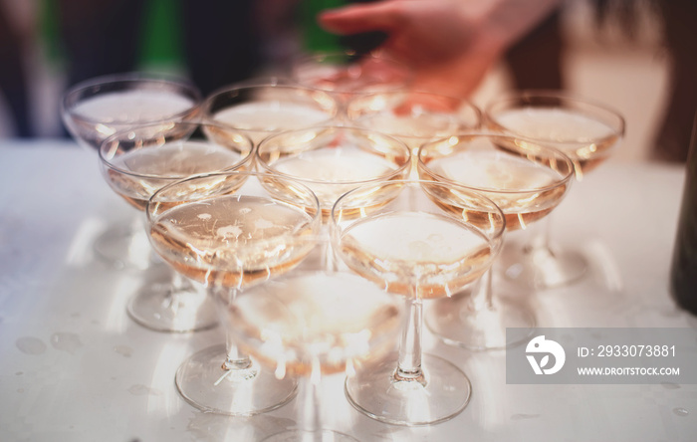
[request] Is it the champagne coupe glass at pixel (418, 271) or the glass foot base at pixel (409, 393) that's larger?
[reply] The champagne coupe glass.
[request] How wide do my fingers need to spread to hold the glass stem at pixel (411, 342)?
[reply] 0.4 inches.
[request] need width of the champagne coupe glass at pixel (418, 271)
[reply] 3.0 inches.
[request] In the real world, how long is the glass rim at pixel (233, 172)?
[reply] 3.4 inches.
